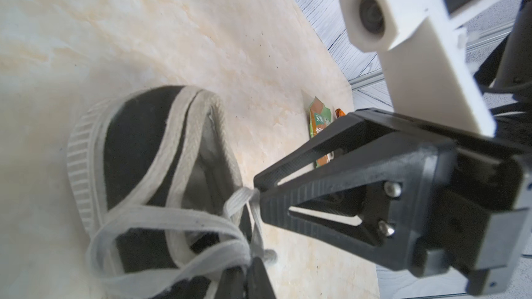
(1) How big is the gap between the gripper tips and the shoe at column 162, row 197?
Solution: 4.5 cm
